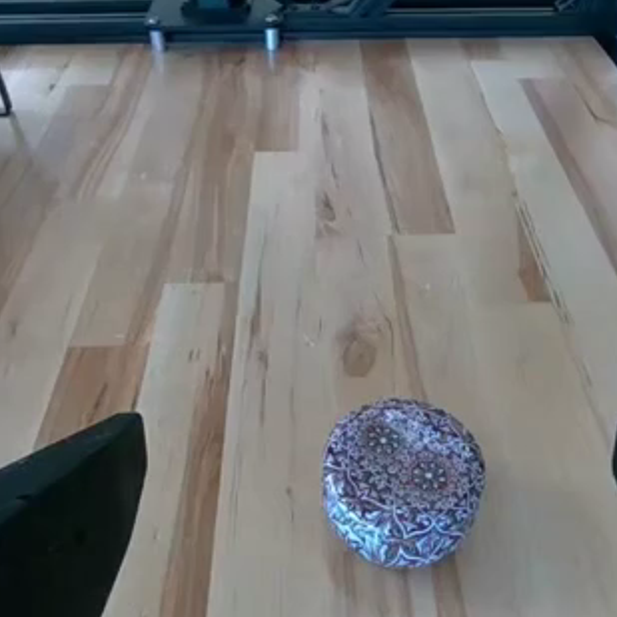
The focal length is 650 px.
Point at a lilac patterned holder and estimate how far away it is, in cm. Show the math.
Location: (402, 456)
Endpoints: (404, 400), (404, 566)
Apparent size = 566 - 400 = 166 px
Physical size ~ 6.5 cm
Depth = focal length * physical size / apparent size = 650 * 6.5 / 166 = 25.5 cm
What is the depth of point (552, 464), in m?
0.293
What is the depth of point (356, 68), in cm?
59.3
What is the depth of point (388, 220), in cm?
42.4
